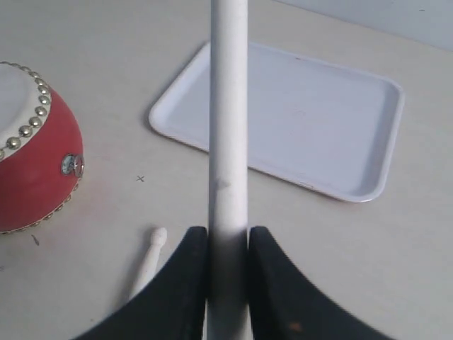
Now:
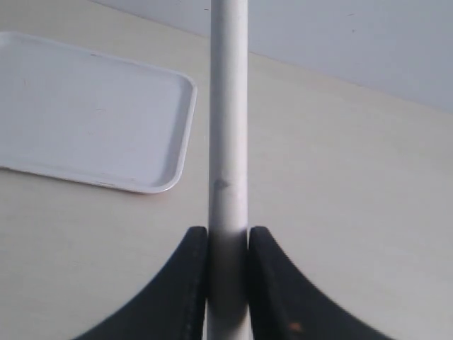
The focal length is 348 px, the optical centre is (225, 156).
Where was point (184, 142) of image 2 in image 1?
[388, 152]
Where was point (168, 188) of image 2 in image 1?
[369, 199]
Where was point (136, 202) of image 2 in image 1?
[334, 208]
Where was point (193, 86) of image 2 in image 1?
[400, 93]
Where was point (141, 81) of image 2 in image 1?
[343, 85]
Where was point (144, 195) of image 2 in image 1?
[343, 202]
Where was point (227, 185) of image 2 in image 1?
moved
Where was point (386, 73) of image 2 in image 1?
out of view
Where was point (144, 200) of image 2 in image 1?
[342, 208]
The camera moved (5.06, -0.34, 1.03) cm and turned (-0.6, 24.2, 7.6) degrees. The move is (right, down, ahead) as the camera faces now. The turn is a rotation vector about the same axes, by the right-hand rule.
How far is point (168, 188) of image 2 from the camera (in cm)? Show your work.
In image 1: (369, 199)
Lens distortion: small
Without the rotation = (369, 199) rotated by (0.6, -24.2, -7.6) degrees = (219, 184)
Parallax in x = 219 − 168 = 51 px
Pixels from centre = 219 − 225 = -6 px
Depth = (focal length × move right − pixels from centre × move ahead) / parallax = (348 × 5.06 − (-6) × 1.03) / 51 = (1760.88 − (-6.18)) / 51 = 1767.06 / 51 = 34.6 cm
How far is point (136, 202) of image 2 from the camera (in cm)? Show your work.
In image 1: (334, 208)
Lens distortion: small
Without the rotation = (334, 208) rotated by (0.6, -24.2, -7.6) degrees = (189, 197)
Parallax in x = 189 − 136 = 53 px
Pixels from centre = 189 − 225 = -36 px
Depth = (focal length × move right − pixels from centre × move ahead) / parallax = (348 × 5.06 − (-36) × 1.03) / 53 = (1760.88 − (-37.08)) / 53 = 1797.96 / 53 = 33.9 cm
